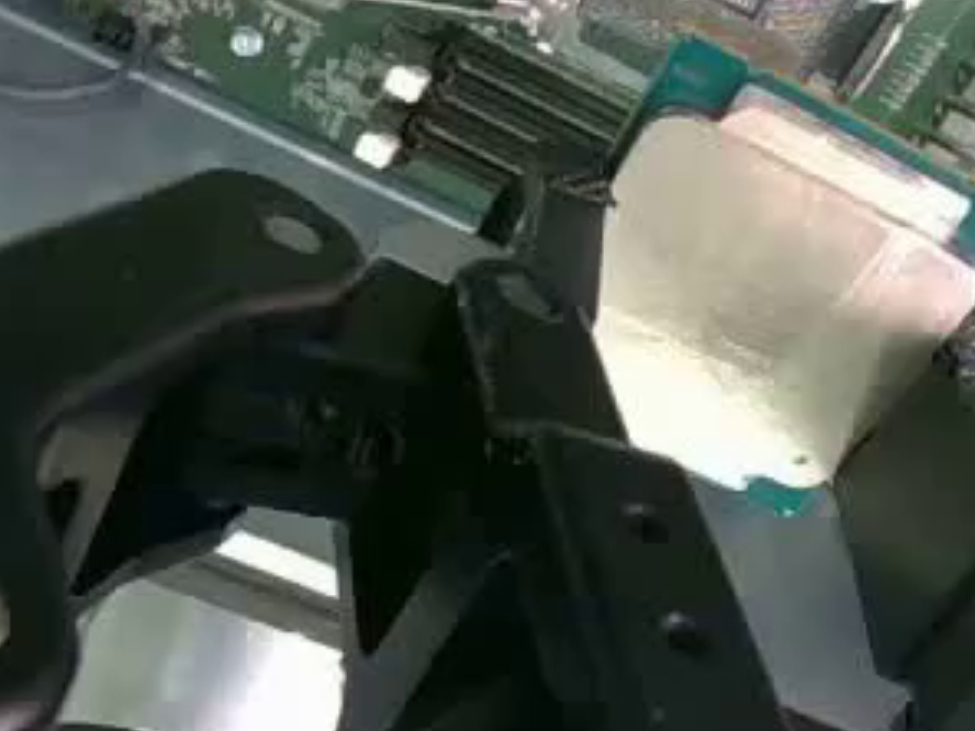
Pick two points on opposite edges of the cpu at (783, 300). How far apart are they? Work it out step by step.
Real size ≈ 4.0 cm
Edges: (607, 208), (916, 370)
Apparent size = √((916 − 607)² + (370 − 208)²) = 349 px
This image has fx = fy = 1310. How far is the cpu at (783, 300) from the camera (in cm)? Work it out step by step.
Depth = focal length × real size / apparent size = 1310 × 4.0 / 349 = 15.0 cm
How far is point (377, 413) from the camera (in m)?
0.104
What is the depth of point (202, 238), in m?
0.095
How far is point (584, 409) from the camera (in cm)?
9.9
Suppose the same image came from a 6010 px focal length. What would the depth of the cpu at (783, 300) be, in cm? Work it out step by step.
Depth = focal length × real size / apparent size = 6010 × 4.0 / 349 = 68.9 cm
